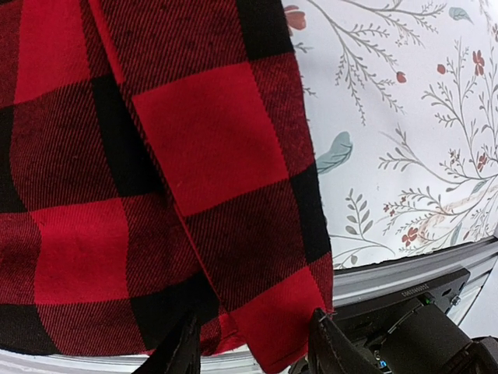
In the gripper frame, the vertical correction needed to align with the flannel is 1.9 inches up.
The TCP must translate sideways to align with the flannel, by 1.3 inches left.
